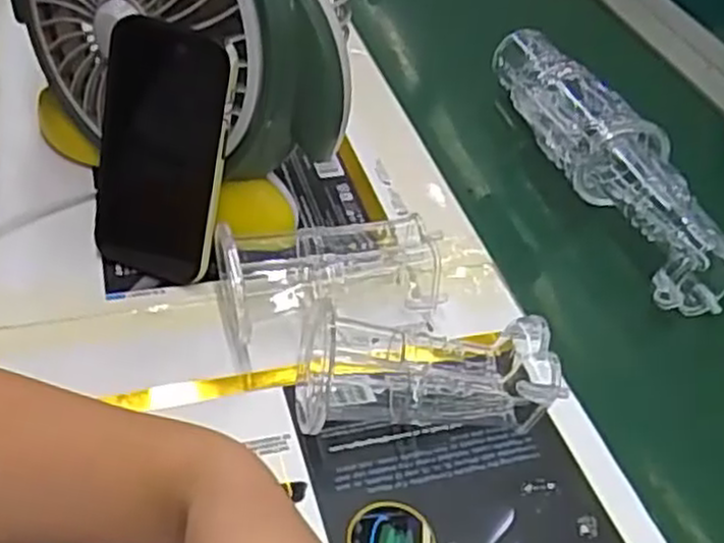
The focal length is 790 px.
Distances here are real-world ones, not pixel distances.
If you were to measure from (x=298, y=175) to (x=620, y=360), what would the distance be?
0.848 ft

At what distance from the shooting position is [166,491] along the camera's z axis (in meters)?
0.296

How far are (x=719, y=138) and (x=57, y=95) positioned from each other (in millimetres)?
571

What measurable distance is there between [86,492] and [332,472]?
13.7 centimetres

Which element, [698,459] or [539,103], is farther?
[539,103]

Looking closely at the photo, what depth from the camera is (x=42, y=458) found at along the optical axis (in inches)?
12.48

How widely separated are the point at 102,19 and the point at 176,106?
0.095 meters

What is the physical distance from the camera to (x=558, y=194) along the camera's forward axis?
2.037 ft

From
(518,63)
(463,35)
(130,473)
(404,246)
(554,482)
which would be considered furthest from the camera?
(463,35)

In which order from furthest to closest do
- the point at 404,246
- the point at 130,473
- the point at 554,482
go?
the point at 404,246 → the point at 554,482 → the point at 130,473

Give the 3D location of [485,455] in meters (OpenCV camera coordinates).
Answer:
(0.065, 0.098, 0.423)

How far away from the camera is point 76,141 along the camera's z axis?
0.553m

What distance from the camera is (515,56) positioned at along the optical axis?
2.219 feet

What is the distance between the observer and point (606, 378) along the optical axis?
1.771 ft

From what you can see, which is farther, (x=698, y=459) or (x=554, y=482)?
(x=698, y=459)

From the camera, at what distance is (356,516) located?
38.9cm

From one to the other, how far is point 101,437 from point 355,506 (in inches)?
5.45

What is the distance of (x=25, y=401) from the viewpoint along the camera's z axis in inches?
13.32

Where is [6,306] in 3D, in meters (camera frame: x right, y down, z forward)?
(-0.213, 0.021, 0.461)

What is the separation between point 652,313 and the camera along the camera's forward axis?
0.534 m

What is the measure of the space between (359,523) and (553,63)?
417mm

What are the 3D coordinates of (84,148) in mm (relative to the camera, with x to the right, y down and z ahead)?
(-198, -87, 550)

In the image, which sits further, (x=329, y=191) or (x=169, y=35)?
(x=329, y=191)
